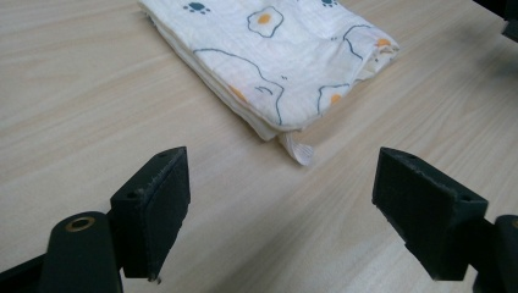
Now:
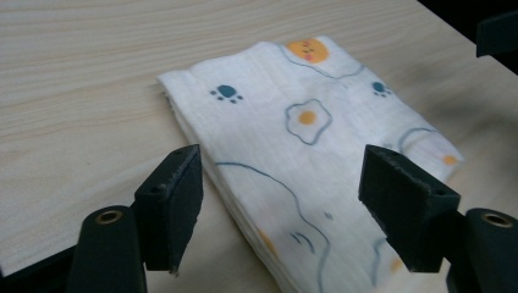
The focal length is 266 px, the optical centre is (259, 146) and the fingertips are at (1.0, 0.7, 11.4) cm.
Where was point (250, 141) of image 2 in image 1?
[219, 36]
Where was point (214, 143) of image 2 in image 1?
[190, 38]
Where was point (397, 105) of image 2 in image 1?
[342, 11]
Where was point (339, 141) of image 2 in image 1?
[291, 34]
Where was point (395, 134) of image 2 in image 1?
[340, 32]
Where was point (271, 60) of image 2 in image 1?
out of view
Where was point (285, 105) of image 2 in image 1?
[246, 14]
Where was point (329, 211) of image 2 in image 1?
[285, 75]
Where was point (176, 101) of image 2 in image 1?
[156, 15]
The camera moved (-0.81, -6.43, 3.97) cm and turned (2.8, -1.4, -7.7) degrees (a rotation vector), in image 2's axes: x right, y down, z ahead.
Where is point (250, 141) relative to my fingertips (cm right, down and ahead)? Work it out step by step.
Same point in image 1: (219, 36)
Lens distortion: small
With the camera's turn undone = (219, 36) rotated by (-2.8, 1.4, 7.7) degrees = (240, 47)
Shift in y = 47 − 141 = -94 px
Pixels from centre = 47 − 146 = -99 px
Depth = (focal length × move down − pixels from centre × move ahead) / shift = (266 × (-6.43) − (-99) × 3.97) / (-94) = (-1710.38 − (-393.03)) / (-94) = -1317.35 / (-94) = 14.0 cm
Right of the camera = (x − centre x) × depth / focal length = (250 − 259) × 14.0 / 266 = -0.5 cm
Down from the camera = (y − centre y) × depth / focal length = (141 − 146) × 14.0 / 266 = -0.3 cm
Offset = (right, down, depth) − fingertips = (-0.5, -0.3, 14.0) − (1.0, 0.7, 11.4) = (-1.5, -1.0, 2.6) cm
Is that point where the fingertips would close? no
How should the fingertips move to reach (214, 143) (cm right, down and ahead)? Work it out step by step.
Same point in image 1: (190, 38)
Lens distortion: small
With the camera's turn undone = (190, 38) rotated by (-2.8, 1.4, 7.7) degrees = (212, 46)
Shift in y = 46 − 143 = -97 px
Pixels from centre = 46 − 146 = -100 px
Depth = (focal length × move down − pixels from centre × move ahead) / shift = (266 × (-6.43) − (-100) × 3.97) / (-97) = (-1710.38 − (-397)) / (-97) = -1313.38 / (-97) = 13.5 cm
Right of the camera = (x − centre x) × depth / focal length = (214 − 259) × 13.5 / 266 = -2.3 cm
Down from the camera = (y − centre y) × depth / focal length = (143 − 146) × 13.5 / 266 = -0.2 cm
Offset = (right, down, depth) − fingertips = (-2.3, -0.2, 13.5) − (1.0, 0.7, 11.4) = (-3.3, -0.9, 2.1) cm
Is that point where the fingertips would close? no
